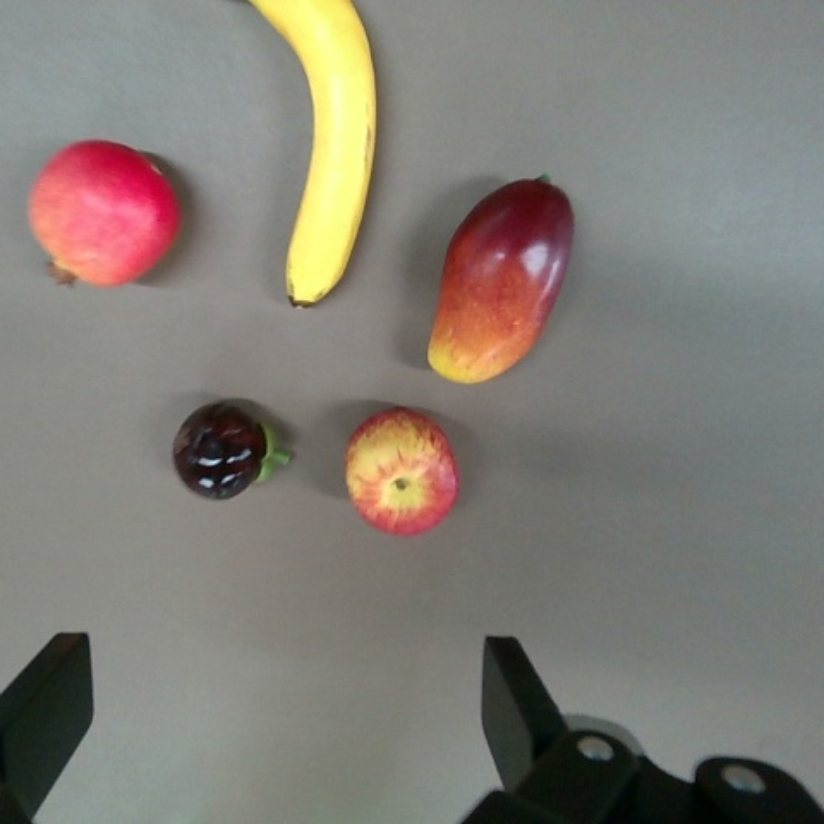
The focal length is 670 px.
Going to the apple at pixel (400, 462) after the pinkish-red round fruit at pixel (103, 205), would the gripper head left or right?
A. left
B. right
B. right
From the camera's view, is the claim 'the banana is not right of the pinkish-red round fruit at pixel (103, 205)' mistaken?
A. yes
B. no
A. yes
